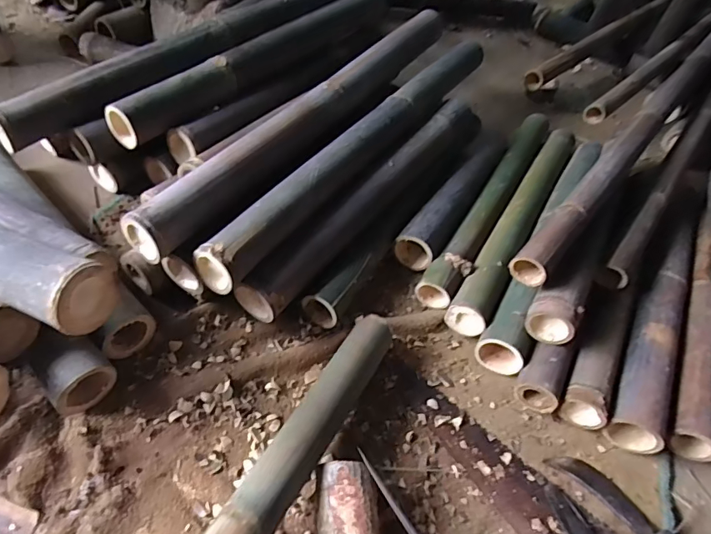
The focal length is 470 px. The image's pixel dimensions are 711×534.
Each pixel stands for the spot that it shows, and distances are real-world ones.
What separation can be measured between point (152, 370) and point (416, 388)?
1.225 ft

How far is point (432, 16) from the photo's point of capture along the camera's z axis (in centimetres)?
104.3

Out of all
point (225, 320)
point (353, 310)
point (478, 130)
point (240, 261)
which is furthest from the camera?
point (478, 130)

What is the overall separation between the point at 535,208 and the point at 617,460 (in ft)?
1.446

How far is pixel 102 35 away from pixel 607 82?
4.273ft

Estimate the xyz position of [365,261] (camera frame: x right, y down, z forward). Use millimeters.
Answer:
(14, -9, 750)

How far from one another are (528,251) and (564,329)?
119 millimetres

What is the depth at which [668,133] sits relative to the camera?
1.179 metres

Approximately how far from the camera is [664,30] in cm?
143.4

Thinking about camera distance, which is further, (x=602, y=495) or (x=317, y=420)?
(x=602, y=495)

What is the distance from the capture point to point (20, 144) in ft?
2.206

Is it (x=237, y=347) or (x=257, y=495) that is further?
(x=237, y=347)

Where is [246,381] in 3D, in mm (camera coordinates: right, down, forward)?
(-152, 159, 634)

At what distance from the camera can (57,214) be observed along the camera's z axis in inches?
27.97

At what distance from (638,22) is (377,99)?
996mm

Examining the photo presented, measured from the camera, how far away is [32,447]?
522mm

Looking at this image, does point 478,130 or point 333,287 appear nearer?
point 333,287

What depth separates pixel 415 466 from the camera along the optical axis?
60.9cm

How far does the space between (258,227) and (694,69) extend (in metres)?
1.063

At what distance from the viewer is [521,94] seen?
4.410 ft

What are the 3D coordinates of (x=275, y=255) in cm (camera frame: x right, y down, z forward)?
(-11.4, -1.6, 65.1)

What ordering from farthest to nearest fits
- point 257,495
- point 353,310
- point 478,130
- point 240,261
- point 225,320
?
point 478,130
point 353,310
point 225,320
point 240,261
point 257,495

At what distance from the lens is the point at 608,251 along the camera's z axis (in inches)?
31.21
